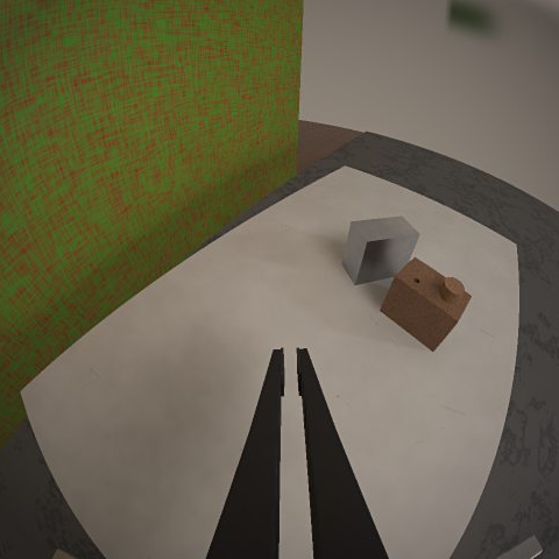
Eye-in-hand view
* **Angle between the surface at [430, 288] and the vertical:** 90°
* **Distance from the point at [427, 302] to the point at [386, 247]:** 0.070 meters
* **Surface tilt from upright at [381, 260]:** 0°
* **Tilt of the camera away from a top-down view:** 44°
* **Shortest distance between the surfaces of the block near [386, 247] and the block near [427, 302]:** 0.020 meters
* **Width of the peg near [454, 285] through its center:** 0.020 meters
